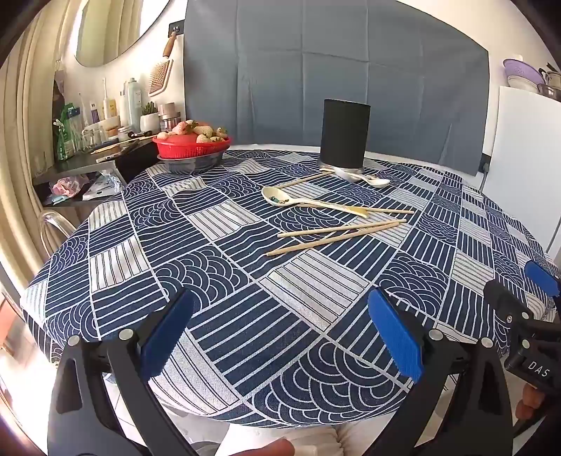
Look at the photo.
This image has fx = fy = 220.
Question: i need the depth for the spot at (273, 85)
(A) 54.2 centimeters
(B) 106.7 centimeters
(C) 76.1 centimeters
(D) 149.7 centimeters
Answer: A

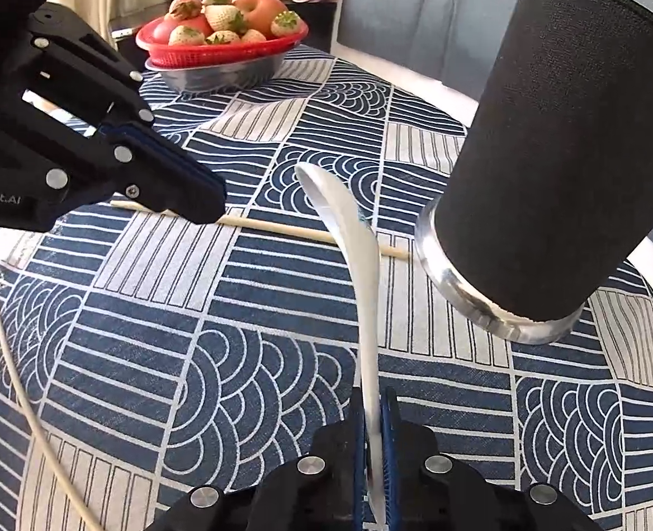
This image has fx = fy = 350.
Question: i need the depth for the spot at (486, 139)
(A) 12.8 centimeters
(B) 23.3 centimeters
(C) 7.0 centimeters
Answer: A

